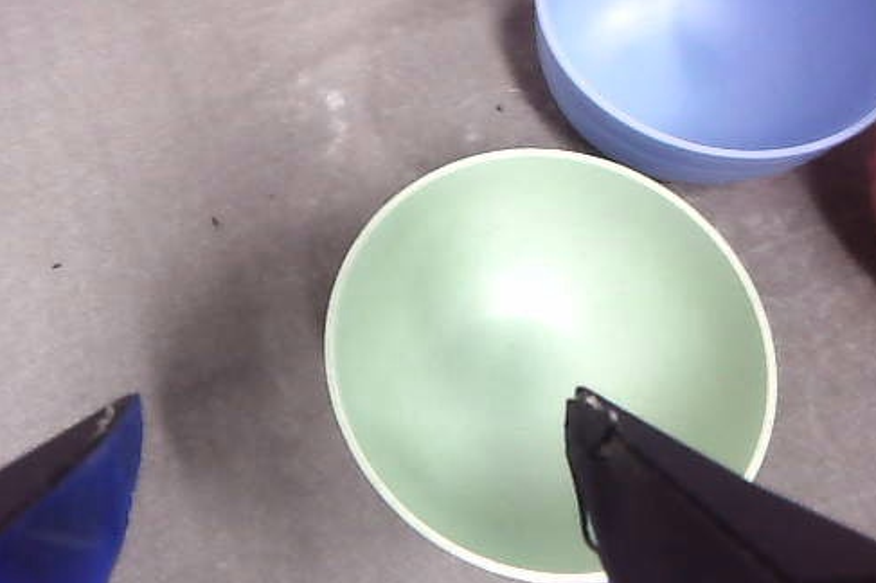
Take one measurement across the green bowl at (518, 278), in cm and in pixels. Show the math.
True size: about 14.6 cm
Edge pixels: (369, 478), (718, 235)
Size in pixels = sqrt((718 - 369)^2 + (478 - 235)^2) = 425 px
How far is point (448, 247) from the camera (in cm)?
33.2
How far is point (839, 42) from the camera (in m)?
0.35
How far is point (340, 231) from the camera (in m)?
0.37
